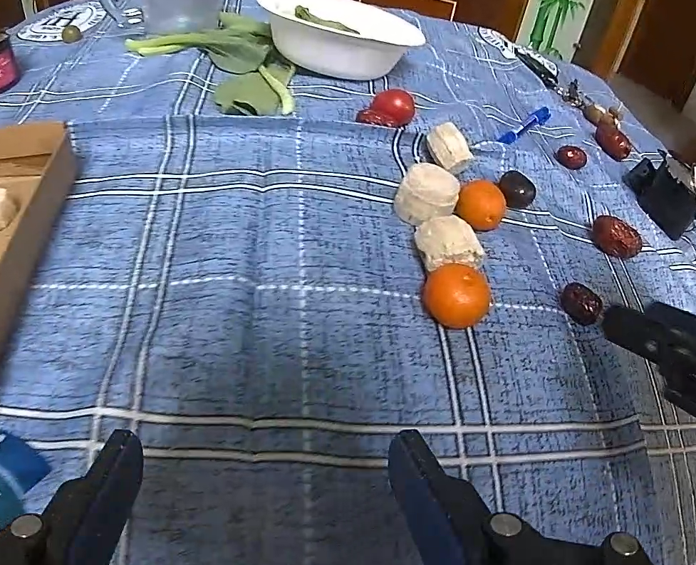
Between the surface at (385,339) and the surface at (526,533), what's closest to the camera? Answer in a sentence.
Between the surface at (385,339) and the surface at (526,533), the one closer to the camera is the surface at (526,533).

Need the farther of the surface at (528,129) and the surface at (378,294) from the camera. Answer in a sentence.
As for the surface at (528,129) and the surface at (378,294), the farther away is the surface at (528,129).

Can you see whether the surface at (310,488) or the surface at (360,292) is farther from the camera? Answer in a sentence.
Between the surface at (310,488) and the surface at (360,292), the more distant from the lens is the surface at (360,292).

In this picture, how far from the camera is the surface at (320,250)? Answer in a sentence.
The range from the camera to the surface at (320,250) is 22.7 cm.

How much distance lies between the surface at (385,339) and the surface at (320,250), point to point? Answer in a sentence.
distance from the surface at (385,339) to the surface at (320,250) is roughly 5.8 cm

